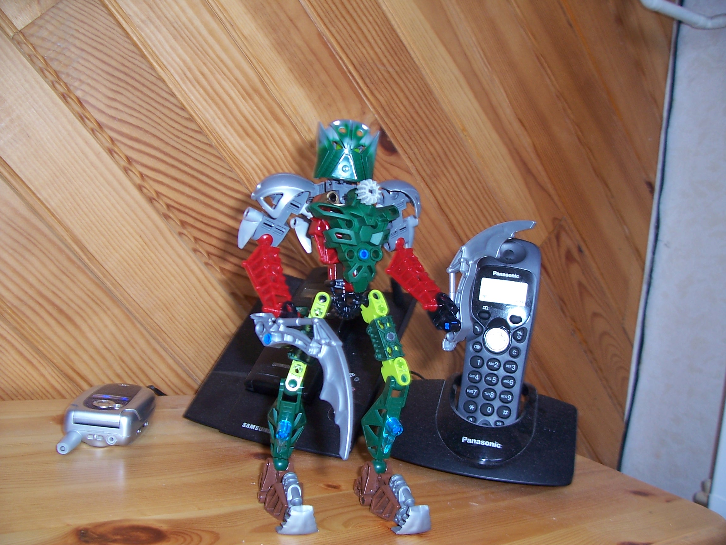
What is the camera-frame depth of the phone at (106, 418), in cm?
49.3
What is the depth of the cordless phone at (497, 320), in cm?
52.0
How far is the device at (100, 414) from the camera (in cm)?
49.3
